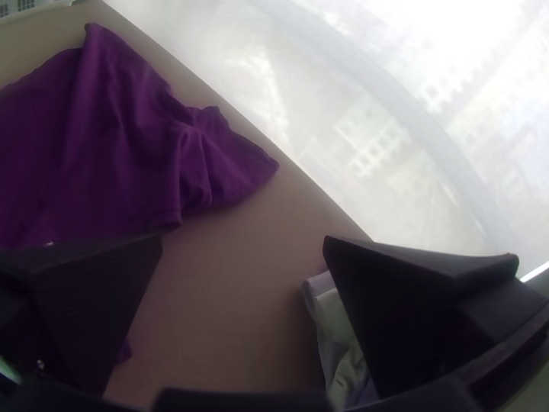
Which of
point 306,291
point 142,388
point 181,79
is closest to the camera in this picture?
point 142,388

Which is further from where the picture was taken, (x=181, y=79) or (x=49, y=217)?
(x=181, y=79)

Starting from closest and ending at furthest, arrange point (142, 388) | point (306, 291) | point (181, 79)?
point (142, 388) → point (306, 291) → point (181, 79)

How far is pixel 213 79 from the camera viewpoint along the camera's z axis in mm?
714

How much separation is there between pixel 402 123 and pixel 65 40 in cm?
81.0

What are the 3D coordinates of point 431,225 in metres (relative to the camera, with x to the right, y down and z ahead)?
(0.417, 0.062, 0.602)

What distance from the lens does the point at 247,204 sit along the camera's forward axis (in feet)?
1.292

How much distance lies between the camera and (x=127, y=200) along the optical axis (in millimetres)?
293

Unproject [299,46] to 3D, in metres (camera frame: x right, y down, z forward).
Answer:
(0.070, -0.383, 0.550)

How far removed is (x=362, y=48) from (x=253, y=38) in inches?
11.49

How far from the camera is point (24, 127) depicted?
24.5 centimetres

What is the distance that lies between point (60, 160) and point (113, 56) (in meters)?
0.275

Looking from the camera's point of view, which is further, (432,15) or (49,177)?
(432,15)

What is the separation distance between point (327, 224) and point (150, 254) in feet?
1.274

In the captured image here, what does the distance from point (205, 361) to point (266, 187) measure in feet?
0.916

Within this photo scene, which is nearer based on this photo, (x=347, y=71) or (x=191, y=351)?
(x=191, y=351)

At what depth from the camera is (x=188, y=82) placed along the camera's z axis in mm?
467

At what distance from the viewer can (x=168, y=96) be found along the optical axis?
1.318 feet

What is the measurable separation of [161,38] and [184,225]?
2.556ft

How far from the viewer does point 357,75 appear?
0.526 m

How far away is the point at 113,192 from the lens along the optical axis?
288 millimetres

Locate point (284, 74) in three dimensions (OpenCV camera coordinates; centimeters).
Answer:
(3.3, -33.3, 61.0)

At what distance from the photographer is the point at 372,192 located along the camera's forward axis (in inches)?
25.77
